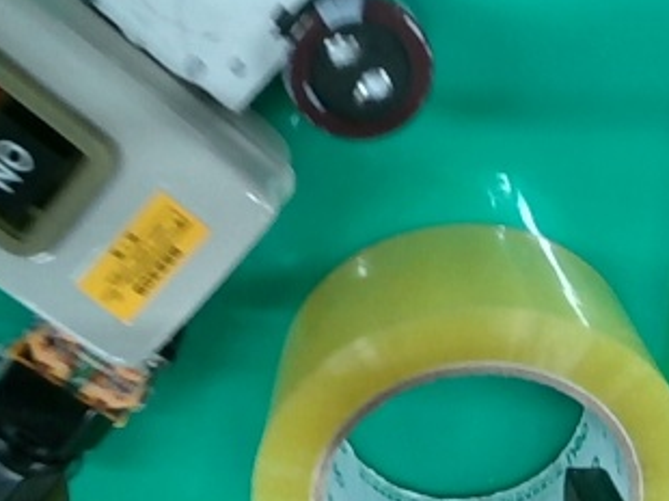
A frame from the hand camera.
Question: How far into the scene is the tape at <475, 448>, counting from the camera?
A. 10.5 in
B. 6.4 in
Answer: A.

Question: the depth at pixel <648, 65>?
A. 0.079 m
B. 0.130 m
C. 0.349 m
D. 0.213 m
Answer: D.

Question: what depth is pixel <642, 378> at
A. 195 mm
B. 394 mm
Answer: A.

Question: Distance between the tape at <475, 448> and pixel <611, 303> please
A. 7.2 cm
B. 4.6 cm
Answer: A.

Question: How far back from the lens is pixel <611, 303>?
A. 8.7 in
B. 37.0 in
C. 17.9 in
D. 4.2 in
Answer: A.

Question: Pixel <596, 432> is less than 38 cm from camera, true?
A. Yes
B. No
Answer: A.

